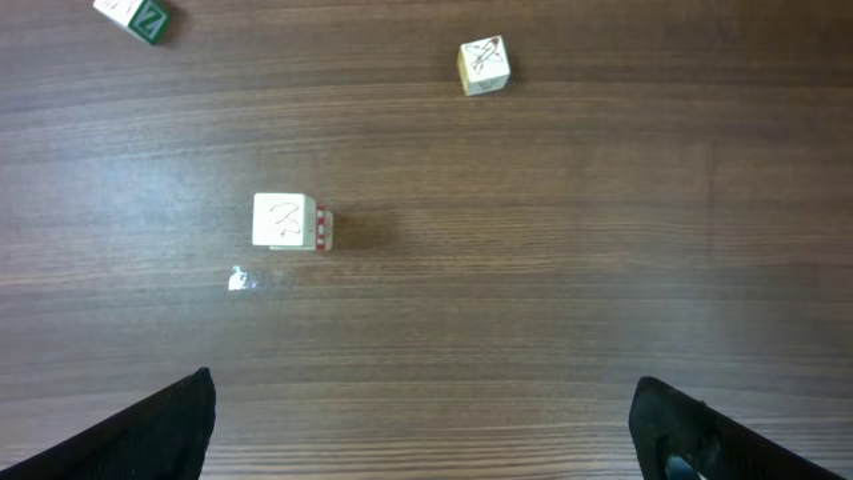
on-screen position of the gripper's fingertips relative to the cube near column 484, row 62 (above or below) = below
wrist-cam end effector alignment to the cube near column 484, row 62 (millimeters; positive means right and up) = 44, 58
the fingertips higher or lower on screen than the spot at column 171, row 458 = higher
